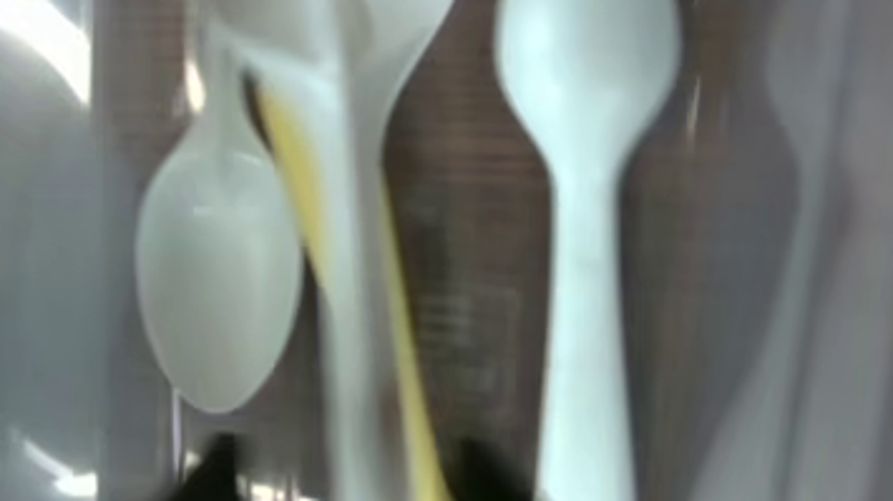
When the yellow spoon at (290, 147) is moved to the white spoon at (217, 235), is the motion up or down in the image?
Down.
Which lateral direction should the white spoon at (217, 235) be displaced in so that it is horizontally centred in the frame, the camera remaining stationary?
Right.
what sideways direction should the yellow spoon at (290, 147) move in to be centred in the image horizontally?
Right.
